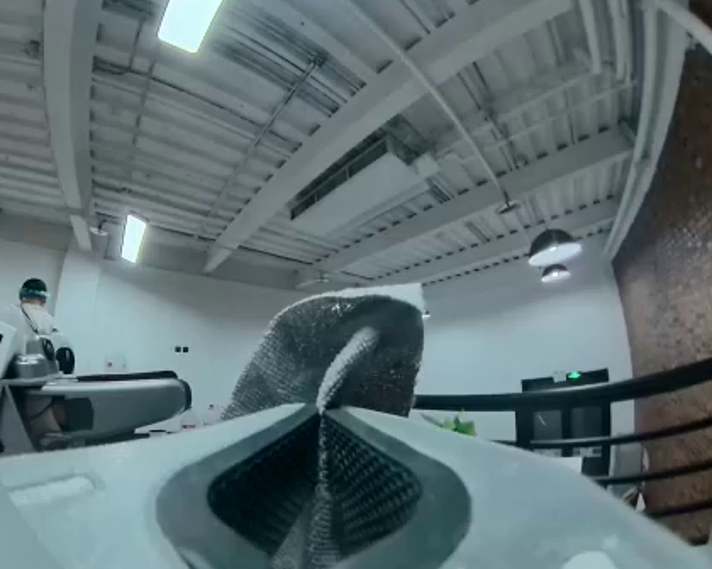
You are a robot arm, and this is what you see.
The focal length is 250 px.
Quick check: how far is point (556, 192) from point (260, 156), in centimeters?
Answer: Estimated: 380.0 centimeters.
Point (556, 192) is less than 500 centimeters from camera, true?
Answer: Yes.
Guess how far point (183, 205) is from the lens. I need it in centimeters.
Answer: 258.6 centimeters, roughly.
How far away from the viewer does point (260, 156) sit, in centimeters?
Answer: Looks like 210.4 centimeters.
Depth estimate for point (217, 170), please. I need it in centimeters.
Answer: 216.9 centimeters from the camera.
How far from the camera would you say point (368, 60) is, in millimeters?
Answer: 1383 millimeters.
